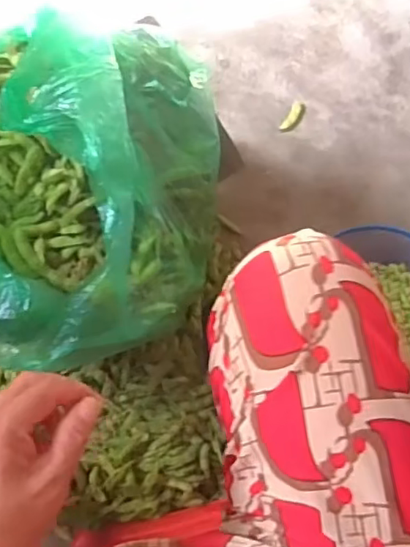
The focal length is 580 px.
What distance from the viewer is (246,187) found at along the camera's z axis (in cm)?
94.6

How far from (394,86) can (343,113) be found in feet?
0.352

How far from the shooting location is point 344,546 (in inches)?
14.36

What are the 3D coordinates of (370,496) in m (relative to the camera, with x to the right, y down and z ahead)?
(0.104, 0.141, 0.369)

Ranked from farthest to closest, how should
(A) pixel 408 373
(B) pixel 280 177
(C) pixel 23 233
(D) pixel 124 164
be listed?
(B) pixel 280 177, (C) pixel 23 233, (D) pixel 124 164, (A) pixel 408 373

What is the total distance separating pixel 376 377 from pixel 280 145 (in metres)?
0.640

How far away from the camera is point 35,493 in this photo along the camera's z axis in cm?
31.8

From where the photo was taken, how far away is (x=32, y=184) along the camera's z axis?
0.596 m

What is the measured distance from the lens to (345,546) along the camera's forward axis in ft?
1.196

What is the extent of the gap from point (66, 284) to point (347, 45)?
71.7 centimetres

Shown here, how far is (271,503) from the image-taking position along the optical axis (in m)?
0.395

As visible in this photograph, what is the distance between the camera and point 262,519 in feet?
1.312

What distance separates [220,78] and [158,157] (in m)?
0.436

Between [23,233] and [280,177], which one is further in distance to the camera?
[280,177]

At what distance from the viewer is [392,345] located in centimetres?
40.1

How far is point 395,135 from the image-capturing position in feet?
3.194

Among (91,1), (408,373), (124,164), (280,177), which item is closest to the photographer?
(408,373)

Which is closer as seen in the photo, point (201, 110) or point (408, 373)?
point (408, 373)

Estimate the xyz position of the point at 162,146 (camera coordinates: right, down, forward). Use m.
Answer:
(-0.044, -0.134, 0.614)

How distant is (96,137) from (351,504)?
1.079 ft

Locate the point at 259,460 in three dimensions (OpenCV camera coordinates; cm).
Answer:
(3.8, 13.1, 40.8)

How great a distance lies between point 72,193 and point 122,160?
0.302ft

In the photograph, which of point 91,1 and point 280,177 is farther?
point 91,1
